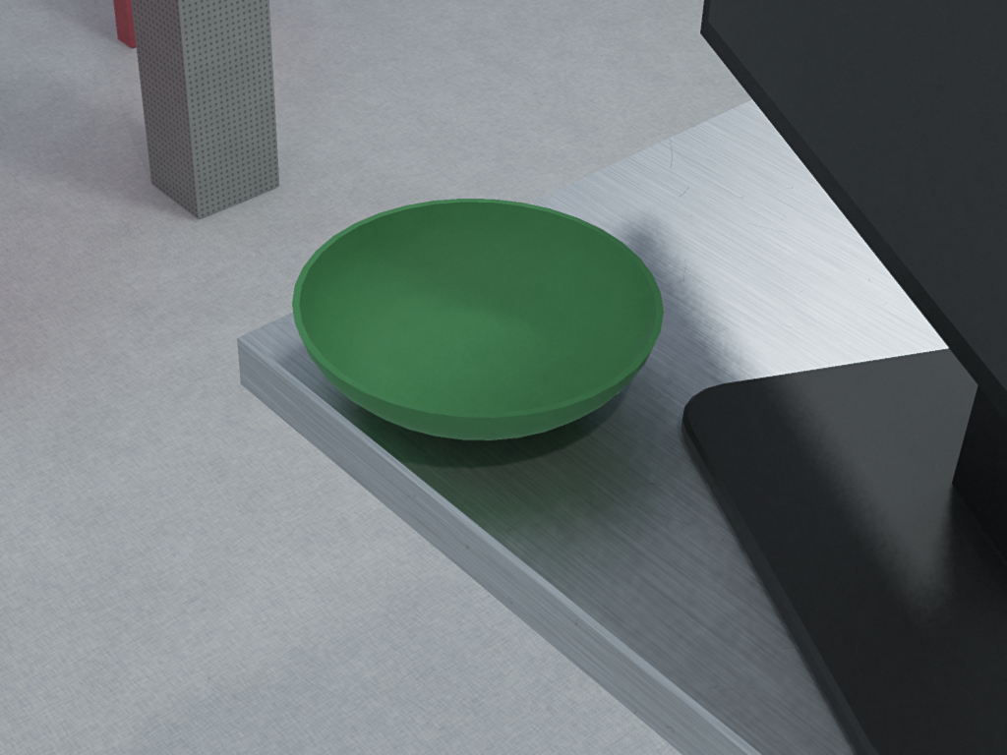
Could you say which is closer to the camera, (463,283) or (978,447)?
(978,447)

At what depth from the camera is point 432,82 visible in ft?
8.150

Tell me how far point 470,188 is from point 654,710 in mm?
1695

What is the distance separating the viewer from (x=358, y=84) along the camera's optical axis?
8.110ft

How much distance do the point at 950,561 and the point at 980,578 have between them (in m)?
0.013

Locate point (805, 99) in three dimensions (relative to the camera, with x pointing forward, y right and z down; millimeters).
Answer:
(726, 130, -119)

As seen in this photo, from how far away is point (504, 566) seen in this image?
651 millimetres

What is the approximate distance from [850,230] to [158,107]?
1.459 metres

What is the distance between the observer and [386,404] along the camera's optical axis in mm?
656

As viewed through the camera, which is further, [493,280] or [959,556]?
[493,280]

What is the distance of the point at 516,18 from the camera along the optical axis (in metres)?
2.653

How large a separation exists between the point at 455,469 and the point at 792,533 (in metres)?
0.136

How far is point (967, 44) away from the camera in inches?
23.36

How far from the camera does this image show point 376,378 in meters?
0.718

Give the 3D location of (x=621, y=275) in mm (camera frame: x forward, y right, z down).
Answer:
(742, 51, -45)

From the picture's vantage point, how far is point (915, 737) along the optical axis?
0.570 metres

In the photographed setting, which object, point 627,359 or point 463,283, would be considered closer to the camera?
point 627,359
